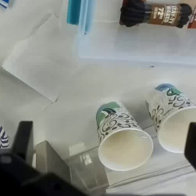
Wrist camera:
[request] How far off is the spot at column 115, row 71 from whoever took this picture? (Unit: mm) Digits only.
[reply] 520
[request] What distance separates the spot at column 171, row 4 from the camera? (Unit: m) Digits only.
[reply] 0.449
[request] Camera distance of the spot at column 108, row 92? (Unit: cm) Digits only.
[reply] 54.0
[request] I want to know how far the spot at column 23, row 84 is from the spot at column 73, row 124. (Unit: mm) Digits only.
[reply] 130
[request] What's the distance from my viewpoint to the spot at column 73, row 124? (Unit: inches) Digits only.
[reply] 22.1
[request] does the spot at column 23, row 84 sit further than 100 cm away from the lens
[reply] no
